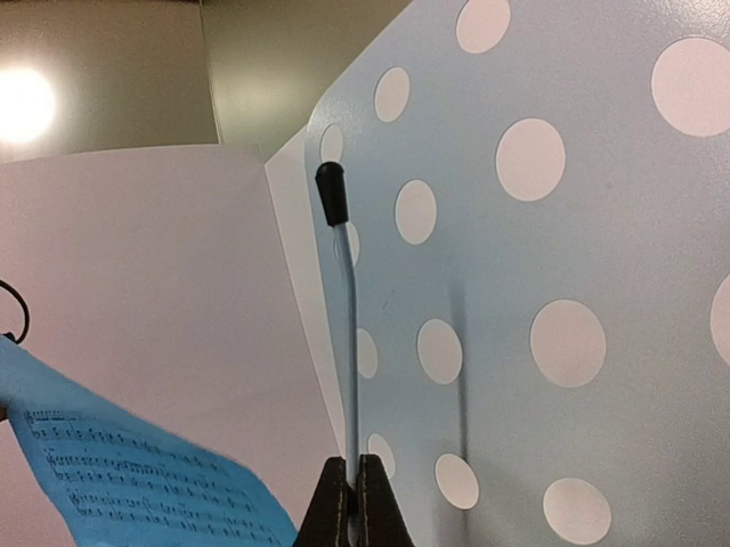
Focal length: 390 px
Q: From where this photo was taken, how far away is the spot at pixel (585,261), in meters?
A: 0.076
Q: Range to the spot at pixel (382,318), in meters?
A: 0.143
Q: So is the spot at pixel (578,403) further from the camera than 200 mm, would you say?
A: No
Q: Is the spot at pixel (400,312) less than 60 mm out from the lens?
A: No
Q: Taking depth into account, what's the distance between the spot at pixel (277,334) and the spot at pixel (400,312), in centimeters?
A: 60.9
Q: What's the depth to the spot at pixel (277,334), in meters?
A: 0.713
